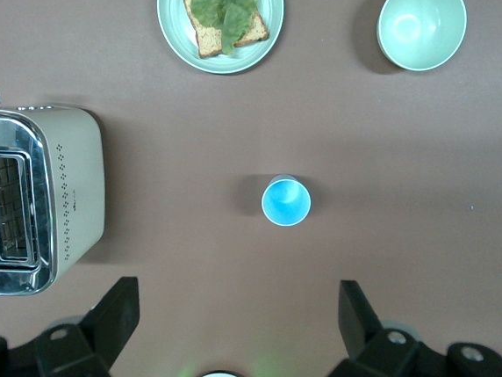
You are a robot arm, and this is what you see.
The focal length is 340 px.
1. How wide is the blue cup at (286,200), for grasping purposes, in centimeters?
It measures about 8.5 centimeters.
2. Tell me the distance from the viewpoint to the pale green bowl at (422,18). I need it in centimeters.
Estimated at 55.2 centimeters.
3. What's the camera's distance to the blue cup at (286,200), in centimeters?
Looks like 61.2 centimeters.
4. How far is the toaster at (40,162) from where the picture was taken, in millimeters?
Somewhere near 424 millimeters.
